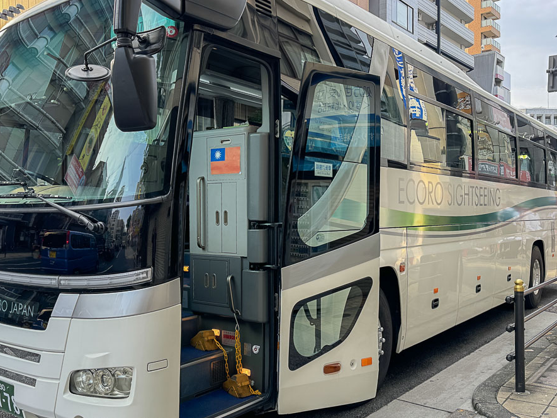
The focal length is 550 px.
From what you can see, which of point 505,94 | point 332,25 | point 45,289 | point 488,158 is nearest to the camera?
point 45,289

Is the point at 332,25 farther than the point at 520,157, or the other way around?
the point at 520,157

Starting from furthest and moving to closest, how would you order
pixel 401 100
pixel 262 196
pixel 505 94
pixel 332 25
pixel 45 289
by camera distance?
pixel 505 94 > pixel 401 100 > pixel 332 25 > pixel 262 196 > pixel 45 289

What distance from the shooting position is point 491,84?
56.0m

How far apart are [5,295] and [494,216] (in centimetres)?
661

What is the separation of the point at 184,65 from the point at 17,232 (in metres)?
1.46

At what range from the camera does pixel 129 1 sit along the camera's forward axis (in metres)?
2.85

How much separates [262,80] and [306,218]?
1072mm

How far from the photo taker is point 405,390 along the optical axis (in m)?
5.55

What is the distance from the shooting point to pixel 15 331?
11.0 ft

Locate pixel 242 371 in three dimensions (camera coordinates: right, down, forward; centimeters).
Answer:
(-27, 120, 407)

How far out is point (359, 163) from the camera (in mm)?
4764

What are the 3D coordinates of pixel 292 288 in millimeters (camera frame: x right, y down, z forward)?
(104, 579, 4010)

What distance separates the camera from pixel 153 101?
2.92 m

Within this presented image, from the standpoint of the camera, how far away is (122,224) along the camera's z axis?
3124mm

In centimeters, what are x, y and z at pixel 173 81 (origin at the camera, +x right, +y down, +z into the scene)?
(-63, -76, 329)

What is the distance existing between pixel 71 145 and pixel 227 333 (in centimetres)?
184

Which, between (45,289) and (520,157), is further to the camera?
(520,157)

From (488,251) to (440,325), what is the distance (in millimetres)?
1889

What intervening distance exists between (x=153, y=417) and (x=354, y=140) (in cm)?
274

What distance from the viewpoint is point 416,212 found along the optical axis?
5.75 meters

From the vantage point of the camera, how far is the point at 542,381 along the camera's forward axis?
560cm
